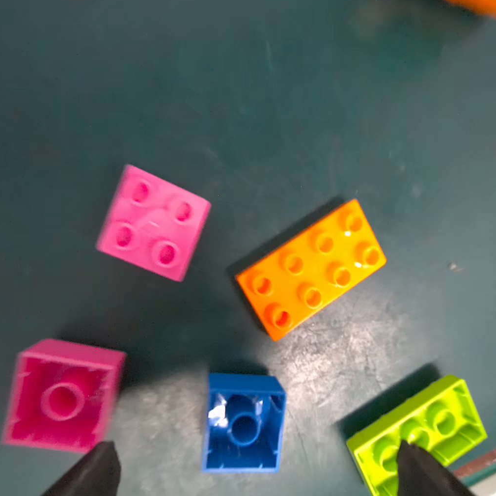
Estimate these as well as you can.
1. For a person standing opposite the camera and facing it, which side of the pink brick near 155,221 is the orange oblong brick near 289,286 on from their point of view, left or right?
Options: right | left
left
2. A point further along the ray from the orange oblong brick near 289,286 past the pink brick near 155,221 lies on which side of the pink brick near 155,221, right or left?
Options: right | left
left
3. In image coordinates where y increases downward, which object has the bigger y value: the pink brick near 155,221 or the blue brick near 247,399?
Options: the blue brick | the pink brick
the blue brick
